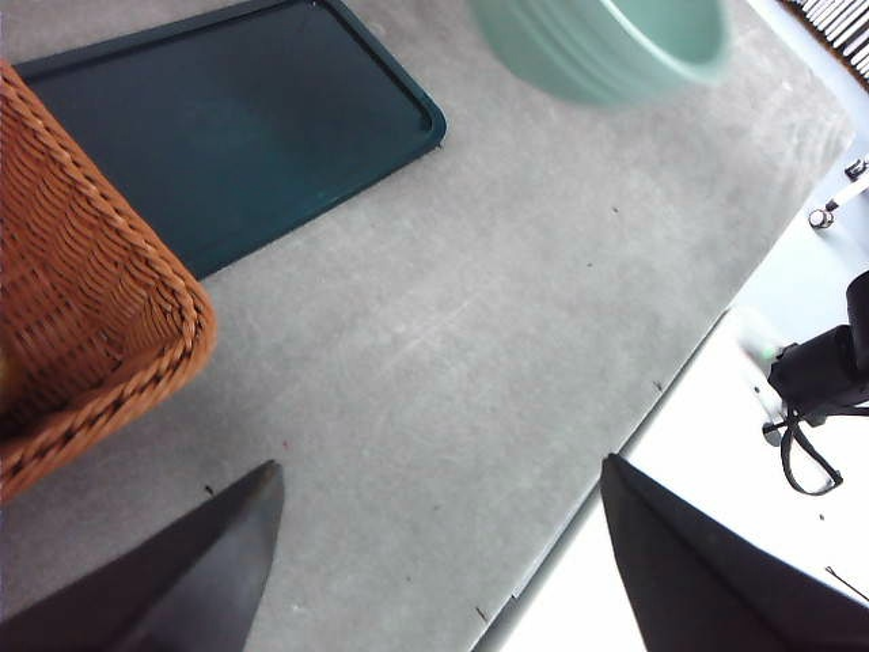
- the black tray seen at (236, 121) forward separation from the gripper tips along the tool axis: 0.321 metres
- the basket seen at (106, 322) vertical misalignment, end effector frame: 0.033 metres down
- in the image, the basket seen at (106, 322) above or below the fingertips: Above
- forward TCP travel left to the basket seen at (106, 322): 0.180 metres
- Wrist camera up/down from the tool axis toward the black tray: Up
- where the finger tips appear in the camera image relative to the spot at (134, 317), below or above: Below
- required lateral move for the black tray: Left
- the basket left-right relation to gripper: Left
